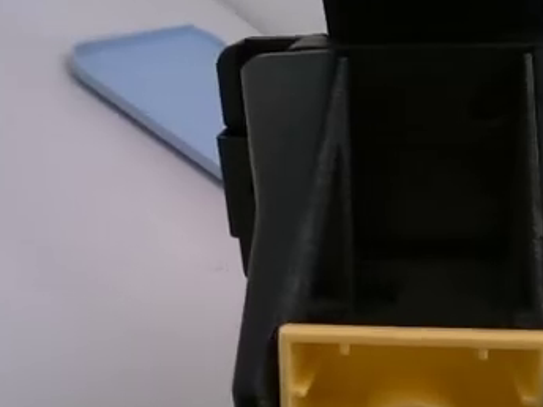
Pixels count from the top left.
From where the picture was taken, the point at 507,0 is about 13.6 cm away.
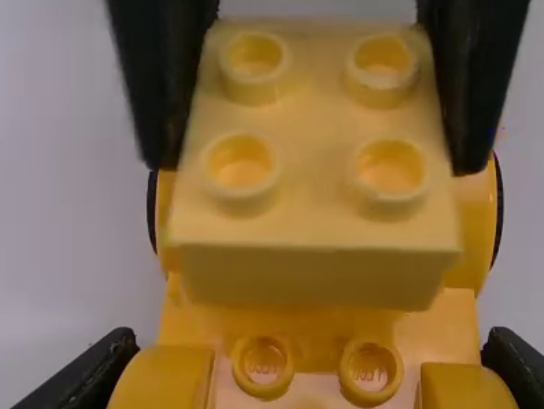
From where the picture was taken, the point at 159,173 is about 9.0 cm away.
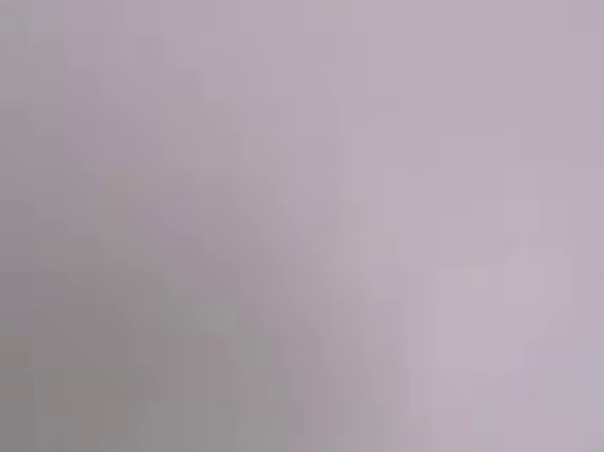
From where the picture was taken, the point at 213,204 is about 23.7 cm away.
